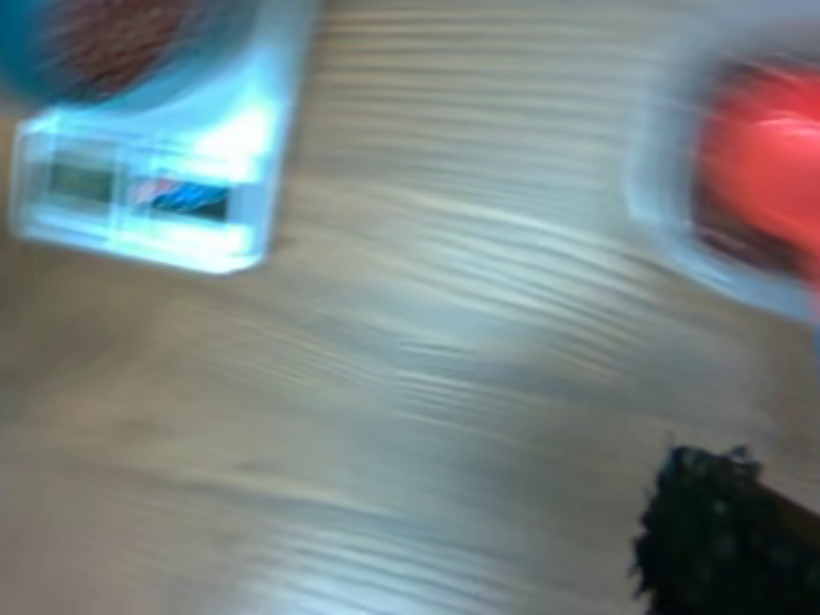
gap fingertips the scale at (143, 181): 326 mm
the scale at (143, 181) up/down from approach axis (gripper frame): down: 72 mm
